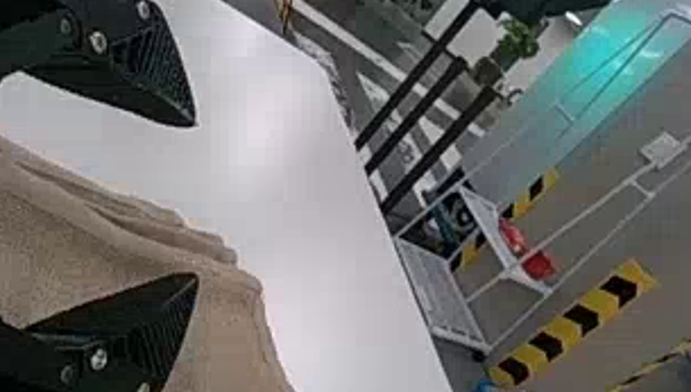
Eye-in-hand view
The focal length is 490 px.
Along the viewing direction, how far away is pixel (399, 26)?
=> 703 cm
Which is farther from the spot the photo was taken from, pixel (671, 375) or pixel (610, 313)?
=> pixel (671, 375)
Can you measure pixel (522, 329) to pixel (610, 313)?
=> 37 cm
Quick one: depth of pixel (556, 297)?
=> 204 cm
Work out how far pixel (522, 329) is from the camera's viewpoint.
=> 211 cm
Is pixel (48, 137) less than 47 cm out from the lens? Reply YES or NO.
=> YES
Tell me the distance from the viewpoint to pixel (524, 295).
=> 215 cm
